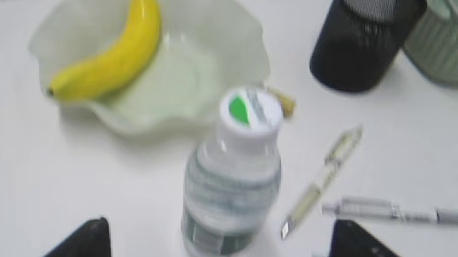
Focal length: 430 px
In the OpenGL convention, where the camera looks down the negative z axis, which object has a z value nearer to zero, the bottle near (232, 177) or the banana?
the bottle
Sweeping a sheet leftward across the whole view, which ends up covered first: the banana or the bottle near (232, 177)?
the bottle
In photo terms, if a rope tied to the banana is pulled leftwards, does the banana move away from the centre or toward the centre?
away from the centre
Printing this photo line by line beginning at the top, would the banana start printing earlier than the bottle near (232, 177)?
yes
